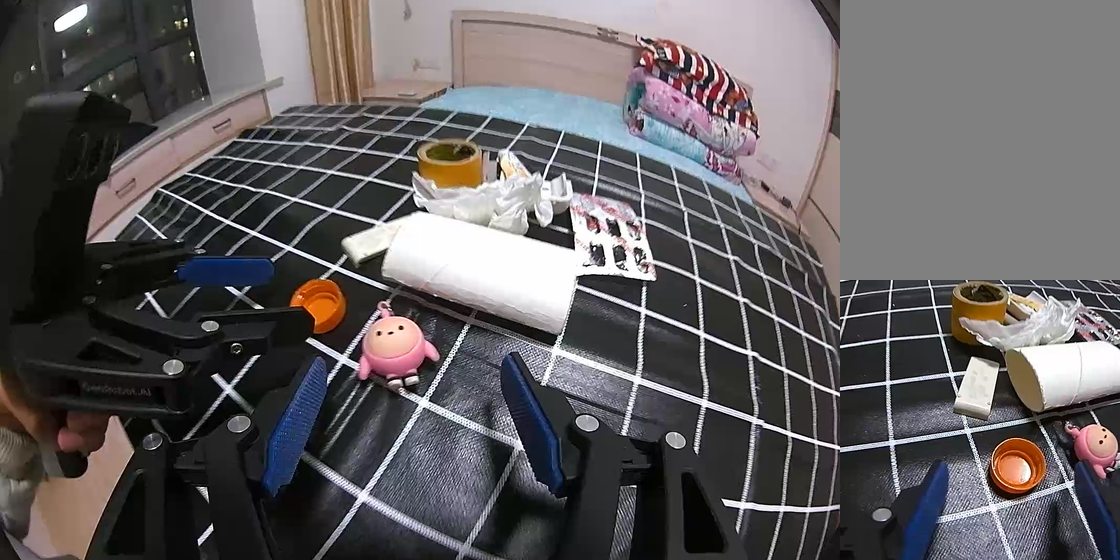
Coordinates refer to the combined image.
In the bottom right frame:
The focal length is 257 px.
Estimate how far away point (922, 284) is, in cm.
27.7
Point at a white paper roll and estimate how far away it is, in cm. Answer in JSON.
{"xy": [1067, 376], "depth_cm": 16.8}
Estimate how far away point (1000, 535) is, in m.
0.12
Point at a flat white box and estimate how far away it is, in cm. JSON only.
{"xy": [975, 387], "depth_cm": 17.7}
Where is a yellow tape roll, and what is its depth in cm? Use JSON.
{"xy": [978, 310], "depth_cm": 19.1}
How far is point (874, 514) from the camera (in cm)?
7.2
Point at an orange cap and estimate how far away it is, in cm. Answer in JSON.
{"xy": [1017, 465], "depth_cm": 14.4}
